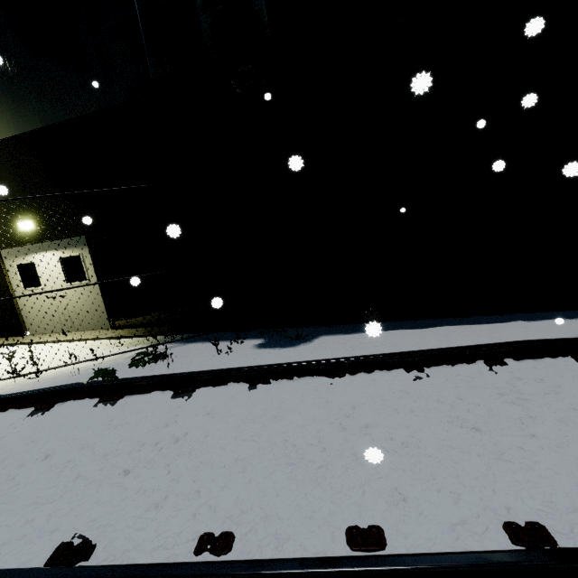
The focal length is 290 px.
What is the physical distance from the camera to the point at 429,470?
1.94 m

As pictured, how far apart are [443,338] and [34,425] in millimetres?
5003

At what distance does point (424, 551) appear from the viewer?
4.84ft

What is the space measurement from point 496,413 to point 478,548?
1.26 m

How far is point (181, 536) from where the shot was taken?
1722mm

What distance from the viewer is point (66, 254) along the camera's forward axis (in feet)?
24.4

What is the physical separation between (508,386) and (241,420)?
255 cm

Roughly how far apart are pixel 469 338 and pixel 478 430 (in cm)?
187

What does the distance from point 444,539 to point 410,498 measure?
0.86 ft

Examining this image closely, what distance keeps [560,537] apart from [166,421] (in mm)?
2979

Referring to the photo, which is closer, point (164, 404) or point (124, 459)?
point (124, 459)

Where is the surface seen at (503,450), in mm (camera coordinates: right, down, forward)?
(1516, 1140, 2043)

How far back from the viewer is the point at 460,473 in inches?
75.0

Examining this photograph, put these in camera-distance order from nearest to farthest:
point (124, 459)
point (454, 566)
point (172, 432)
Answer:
point (454, 566)
point (124, 459)
point (172, 432)

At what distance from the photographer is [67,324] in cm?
799

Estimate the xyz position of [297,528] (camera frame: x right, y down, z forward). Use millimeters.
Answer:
(49, 1382, 1666)

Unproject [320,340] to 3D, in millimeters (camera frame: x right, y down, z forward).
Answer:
(498, 830, 4617)

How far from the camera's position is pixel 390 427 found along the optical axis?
2410 mm

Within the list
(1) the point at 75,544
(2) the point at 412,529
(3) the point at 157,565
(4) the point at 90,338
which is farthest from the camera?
(4) the point at 90,338

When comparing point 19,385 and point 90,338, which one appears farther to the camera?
point 90,338

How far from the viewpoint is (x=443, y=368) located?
3.16 metres

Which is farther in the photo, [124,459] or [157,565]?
[124,459]

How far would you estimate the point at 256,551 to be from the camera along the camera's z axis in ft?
5.17
